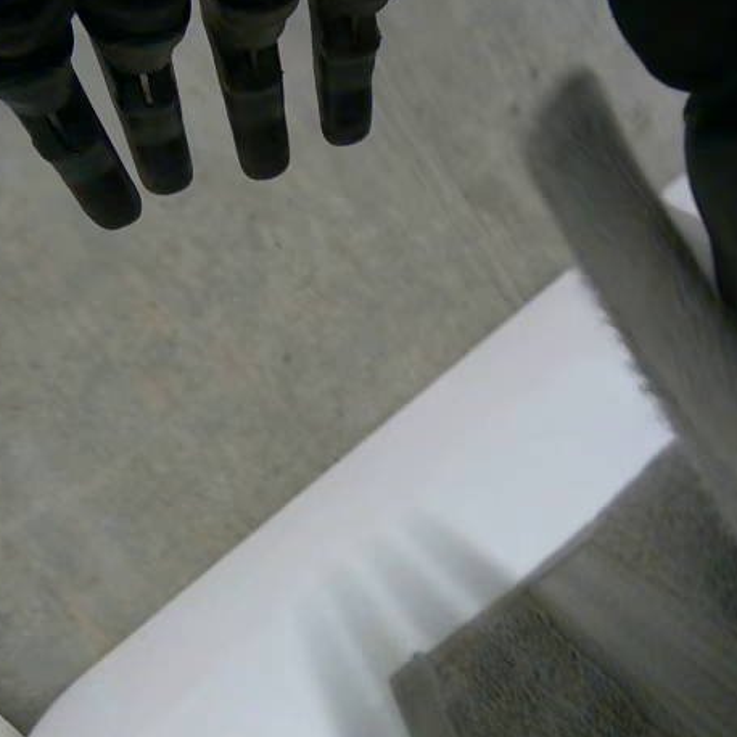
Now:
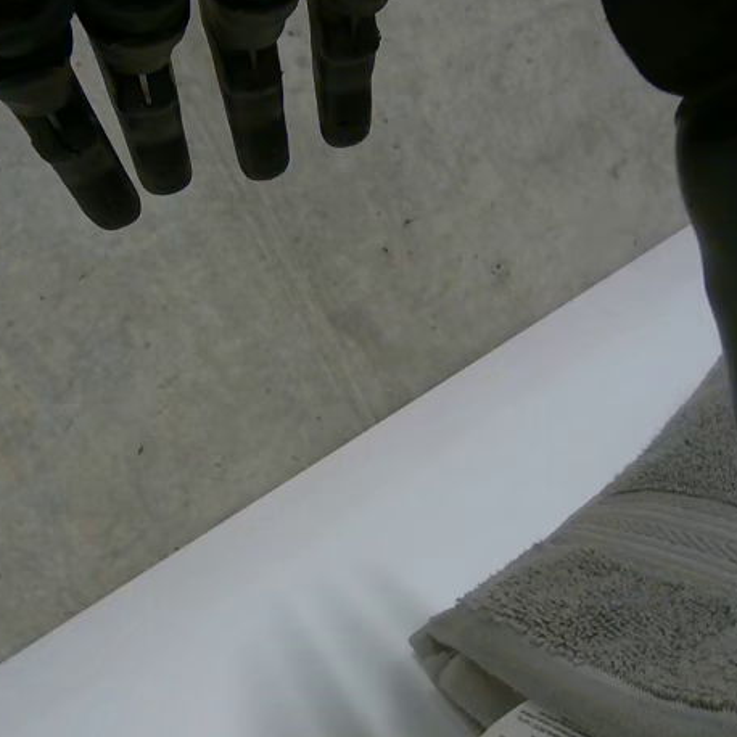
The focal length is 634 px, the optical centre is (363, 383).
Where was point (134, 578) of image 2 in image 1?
[299, 494]
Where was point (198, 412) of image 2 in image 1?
[340, 312]
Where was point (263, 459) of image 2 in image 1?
[412, 355]
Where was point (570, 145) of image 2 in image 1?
out of view
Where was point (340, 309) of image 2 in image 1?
[473, 182]
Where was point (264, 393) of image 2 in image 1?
[405, 284]
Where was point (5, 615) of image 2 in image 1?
[178, 543]
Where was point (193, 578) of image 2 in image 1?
[376, 479]
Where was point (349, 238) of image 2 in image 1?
[475, 100]
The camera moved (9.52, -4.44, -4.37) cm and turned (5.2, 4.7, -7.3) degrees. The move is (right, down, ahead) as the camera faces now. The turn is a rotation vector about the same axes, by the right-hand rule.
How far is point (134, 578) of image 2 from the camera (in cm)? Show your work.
Same point in image 1: (299, 494)
Lens distortion: small
Corrected for the turn = (299, 494) rotated by (-5.2, -4.7, 7.3) degrees = (226, 543)
Shift in x = 226 - 134 = 92 px
Pixels from centre = 226 - 363 = -137 px
Depth = (focal length × move right - pixels from centre × move ahead) / shift = (634 × 9.52 - (-137) × (-4.37)) / 92 = (6035.68 - 598.69) / 92 = 5436.99 / 92 = 59.1 cm
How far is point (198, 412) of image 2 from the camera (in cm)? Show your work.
Same point in image 1: (340, 312)
Lens distortion: small
Corrected for the turn = (340, 312) rotated by (-5.2, -4.7, 7.3) degrees = (294, 364)
Shift in x = 294 - 198 = 96 px
Pixels from centre = 294 - 363 = -69 px
Depth = (focal length × move right - pixels from centre × move ahead) / shift = (634 × 9.52 - (-69) × (-4.37)) / 96 = (6035.68 - 301.53) / 96 = 5734.15 / 96 = 59.7 cm
